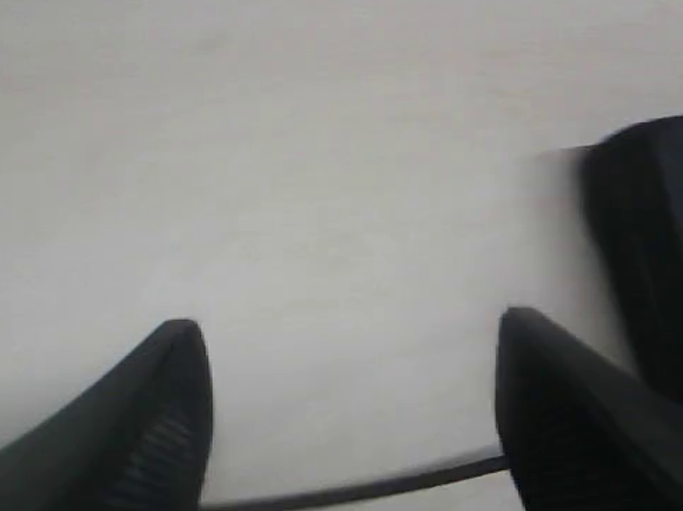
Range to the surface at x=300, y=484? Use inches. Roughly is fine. 13 in or so.
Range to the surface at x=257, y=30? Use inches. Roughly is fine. 14 in or so.
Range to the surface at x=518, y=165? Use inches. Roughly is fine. 17 in or so.
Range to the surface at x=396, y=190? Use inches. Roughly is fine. 15 in or so.
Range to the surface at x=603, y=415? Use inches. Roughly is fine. 3 in or so.
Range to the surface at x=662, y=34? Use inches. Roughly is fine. 20 in or so.
